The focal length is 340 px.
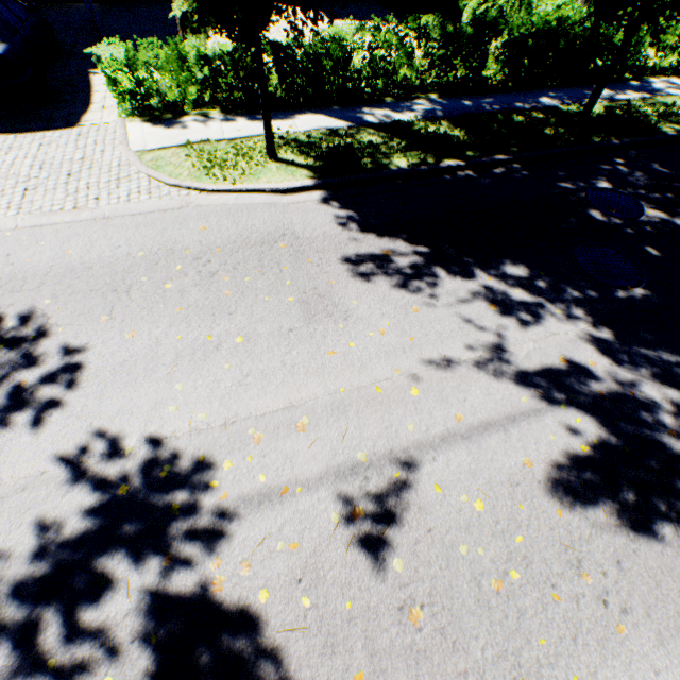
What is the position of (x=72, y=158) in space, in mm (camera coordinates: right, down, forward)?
(-5385, -3651, 6852)

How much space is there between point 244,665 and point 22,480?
114 inches

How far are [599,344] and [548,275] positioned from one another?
1.40 meters

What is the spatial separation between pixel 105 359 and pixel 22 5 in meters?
10.7

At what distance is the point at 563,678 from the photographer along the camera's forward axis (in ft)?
9.50

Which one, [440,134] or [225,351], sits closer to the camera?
[225,351]

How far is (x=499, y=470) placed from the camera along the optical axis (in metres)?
3.85

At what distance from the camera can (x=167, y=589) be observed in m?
3.12

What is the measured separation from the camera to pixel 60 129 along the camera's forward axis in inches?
299

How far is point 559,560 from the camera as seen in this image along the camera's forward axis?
3377 mm

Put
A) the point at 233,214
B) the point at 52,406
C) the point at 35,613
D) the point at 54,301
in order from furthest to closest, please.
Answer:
the point at 233,214
the point at 54,301
the point at 52,406
the point at 35,613

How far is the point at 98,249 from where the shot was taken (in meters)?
5.51

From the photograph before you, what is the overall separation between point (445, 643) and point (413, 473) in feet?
4.71

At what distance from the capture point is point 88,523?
337cm

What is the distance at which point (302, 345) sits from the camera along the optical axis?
15.3 ft

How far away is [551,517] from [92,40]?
1672 cm

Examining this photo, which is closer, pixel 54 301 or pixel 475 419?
pixel 475 419

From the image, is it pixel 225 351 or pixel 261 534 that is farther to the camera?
pixel 225 351

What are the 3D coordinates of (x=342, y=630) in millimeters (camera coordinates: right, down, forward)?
(24, 2579, 3018)

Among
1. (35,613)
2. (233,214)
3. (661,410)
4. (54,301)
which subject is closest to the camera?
(35,613)

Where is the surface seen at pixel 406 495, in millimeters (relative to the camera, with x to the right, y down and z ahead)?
(716, 1677, 3664)

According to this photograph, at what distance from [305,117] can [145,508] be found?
8.69 metres

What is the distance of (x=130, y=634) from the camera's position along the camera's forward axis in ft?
9.61
